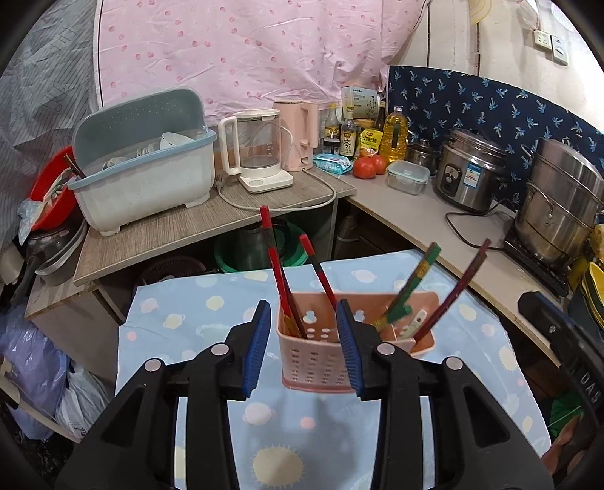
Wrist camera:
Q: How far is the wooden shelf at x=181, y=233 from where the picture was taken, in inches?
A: roughly 18.6 in
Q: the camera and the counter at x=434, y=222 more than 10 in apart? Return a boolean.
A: true
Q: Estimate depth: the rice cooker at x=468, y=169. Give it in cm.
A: roughly 57.8 cm
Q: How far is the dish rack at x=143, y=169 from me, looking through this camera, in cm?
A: roughly 40.9 cm
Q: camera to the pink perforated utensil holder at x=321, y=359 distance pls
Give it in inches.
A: roughly 8.6 in
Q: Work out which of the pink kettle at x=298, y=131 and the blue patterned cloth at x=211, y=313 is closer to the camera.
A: the blue patterned cloth
